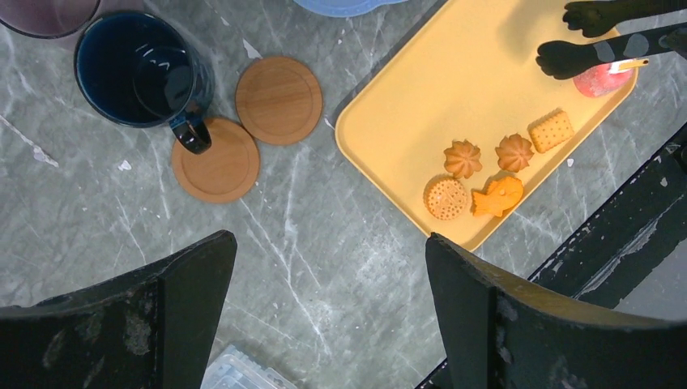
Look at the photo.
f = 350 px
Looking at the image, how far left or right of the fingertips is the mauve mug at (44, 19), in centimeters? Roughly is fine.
24 to the left
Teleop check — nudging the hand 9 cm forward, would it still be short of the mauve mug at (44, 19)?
yes
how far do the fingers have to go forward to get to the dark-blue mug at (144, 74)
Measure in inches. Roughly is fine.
9
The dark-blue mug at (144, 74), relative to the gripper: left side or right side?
left
